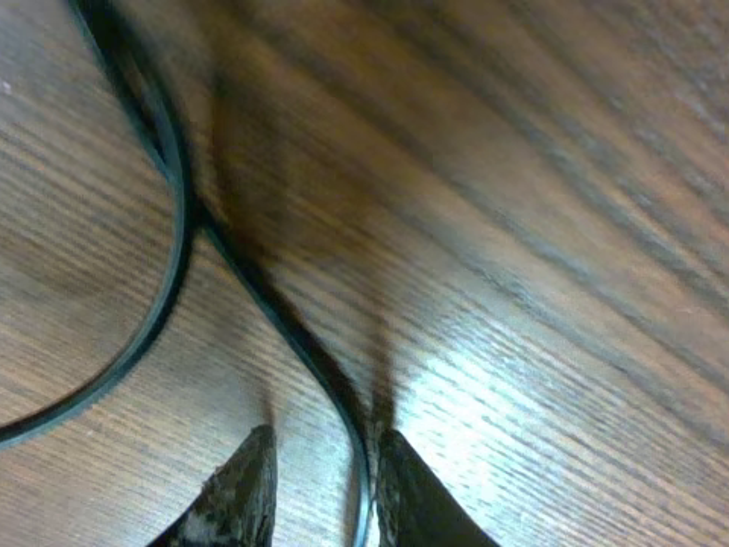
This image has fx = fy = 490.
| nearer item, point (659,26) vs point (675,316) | point (659,26) |
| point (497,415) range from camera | 0.097 m |
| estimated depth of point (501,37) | 0.068 m |
